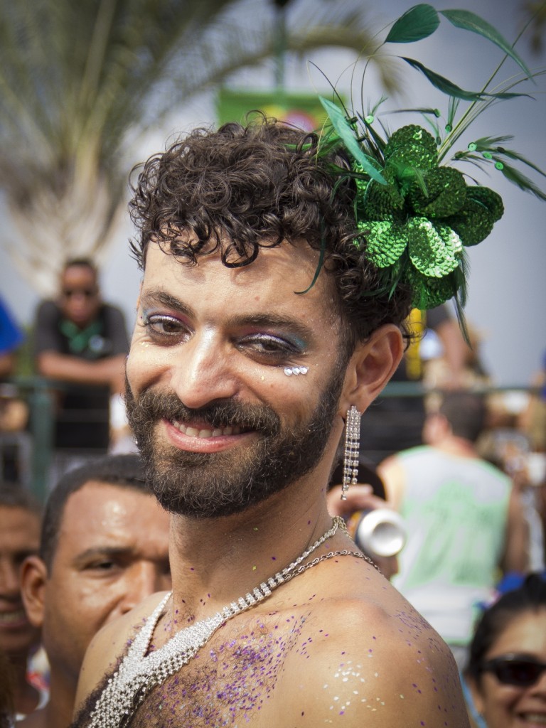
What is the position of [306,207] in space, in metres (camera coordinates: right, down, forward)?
(0.07, -0.33, 1.91)

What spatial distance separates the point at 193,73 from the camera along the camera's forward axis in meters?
12.5

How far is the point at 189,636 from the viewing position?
1.98 metres

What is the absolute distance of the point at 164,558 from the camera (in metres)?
2.99

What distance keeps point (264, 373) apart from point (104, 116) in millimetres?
11940

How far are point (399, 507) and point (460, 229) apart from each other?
10.9 feet

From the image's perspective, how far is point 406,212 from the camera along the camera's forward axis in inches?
79.8

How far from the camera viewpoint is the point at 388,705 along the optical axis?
59.5 inches

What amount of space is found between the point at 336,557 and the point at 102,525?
4.31 feet

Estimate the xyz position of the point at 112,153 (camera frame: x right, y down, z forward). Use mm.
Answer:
(-2358, -3090, 13281)

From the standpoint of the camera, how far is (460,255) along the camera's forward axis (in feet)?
6.63

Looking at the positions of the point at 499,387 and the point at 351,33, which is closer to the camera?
the point at 499,387

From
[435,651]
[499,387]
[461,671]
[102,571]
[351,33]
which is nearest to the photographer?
[435,651]

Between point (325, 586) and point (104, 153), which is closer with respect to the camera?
point (325, 586)

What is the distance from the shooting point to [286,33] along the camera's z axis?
11.5m

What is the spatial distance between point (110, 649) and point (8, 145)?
12.1m

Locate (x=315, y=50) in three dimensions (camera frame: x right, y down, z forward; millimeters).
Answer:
(564, -4173, 12031)

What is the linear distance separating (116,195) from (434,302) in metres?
11.5

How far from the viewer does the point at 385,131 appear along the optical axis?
2031mm

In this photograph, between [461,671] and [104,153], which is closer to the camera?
[461,671]

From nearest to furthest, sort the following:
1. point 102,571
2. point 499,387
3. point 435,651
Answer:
point 435,651 → point 102,571 → point 499,387

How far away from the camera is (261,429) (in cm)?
184

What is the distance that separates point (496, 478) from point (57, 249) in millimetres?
8905
